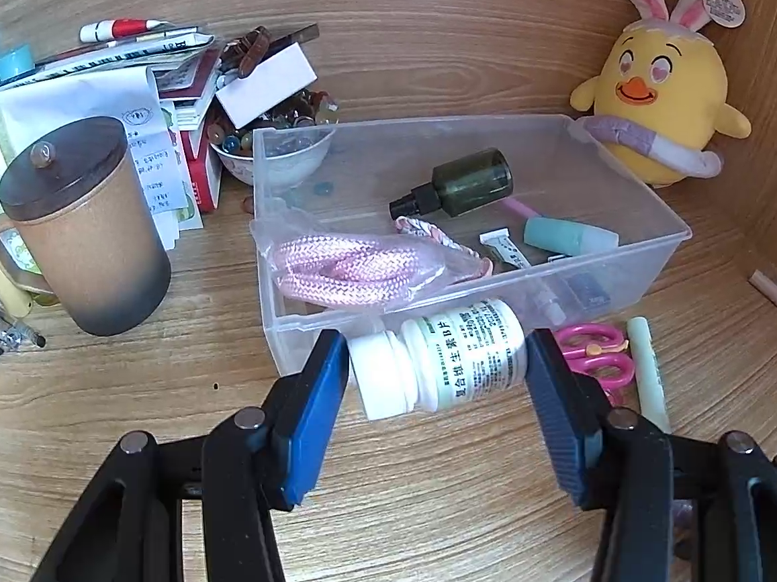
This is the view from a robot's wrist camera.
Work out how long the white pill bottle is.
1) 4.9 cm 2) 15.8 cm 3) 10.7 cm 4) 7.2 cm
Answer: 1
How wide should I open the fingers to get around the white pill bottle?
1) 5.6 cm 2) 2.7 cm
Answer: 2
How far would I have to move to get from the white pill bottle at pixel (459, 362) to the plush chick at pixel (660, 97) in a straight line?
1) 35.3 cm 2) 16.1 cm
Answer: 1
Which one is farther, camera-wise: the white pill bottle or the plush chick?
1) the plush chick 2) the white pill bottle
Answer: 1
